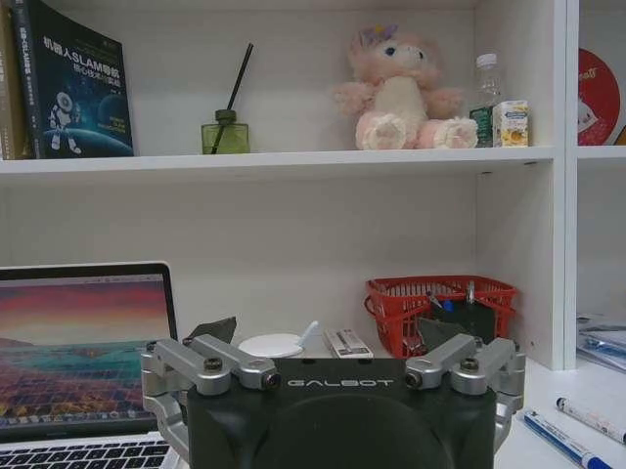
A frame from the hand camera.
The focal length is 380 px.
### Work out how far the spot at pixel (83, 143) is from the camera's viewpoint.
64.1 cm

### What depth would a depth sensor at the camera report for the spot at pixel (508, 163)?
61.0 cm

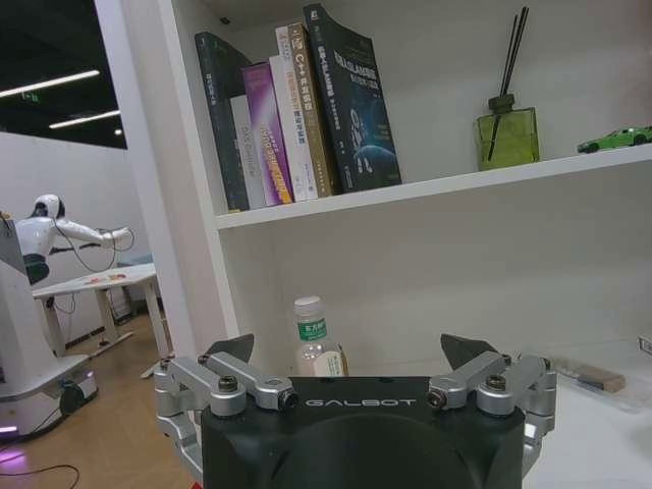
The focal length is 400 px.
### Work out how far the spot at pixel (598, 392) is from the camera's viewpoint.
57.7 cm

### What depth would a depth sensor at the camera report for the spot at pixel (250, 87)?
56.9 cm

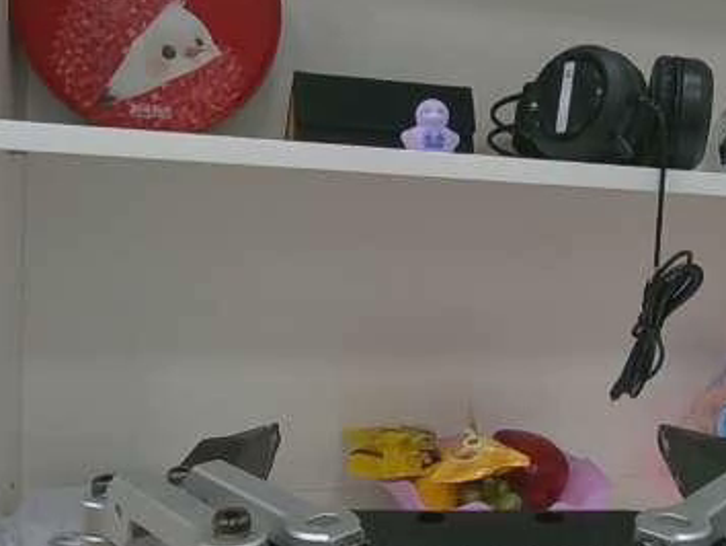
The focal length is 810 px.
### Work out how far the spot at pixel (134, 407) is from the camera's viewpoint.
79.9 cm

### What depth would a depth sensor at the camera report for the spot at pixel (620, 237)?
86.8 cm

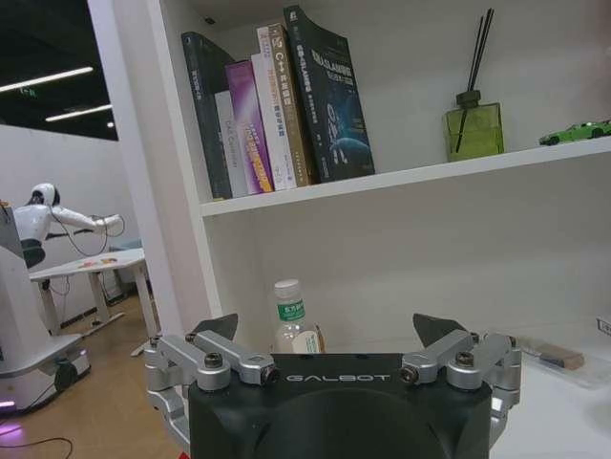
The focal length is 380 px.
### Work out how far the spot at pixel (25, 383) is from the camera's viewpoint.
230.2 cm

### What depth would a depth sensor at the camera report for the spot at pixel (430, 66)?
69.5 cm

